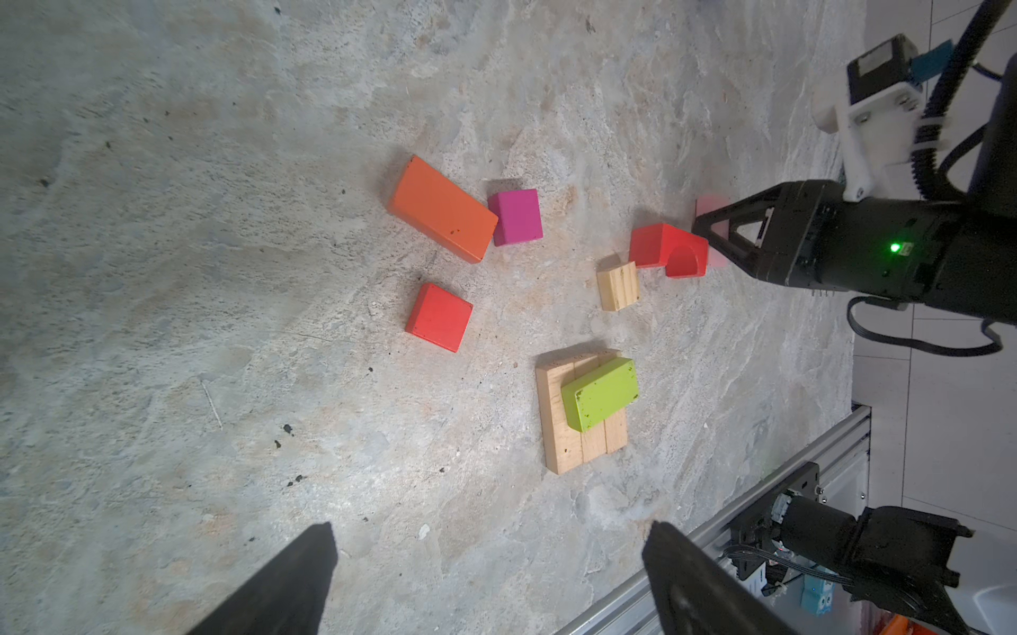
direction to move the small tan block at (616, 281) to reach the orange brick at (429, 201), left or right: left
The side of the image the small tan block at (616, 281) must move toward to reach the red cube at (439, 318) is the left.
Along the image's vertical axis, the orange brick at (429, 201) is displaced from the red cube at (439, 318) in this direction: up.
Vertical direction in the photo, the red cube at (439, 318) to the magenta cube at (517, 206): up.
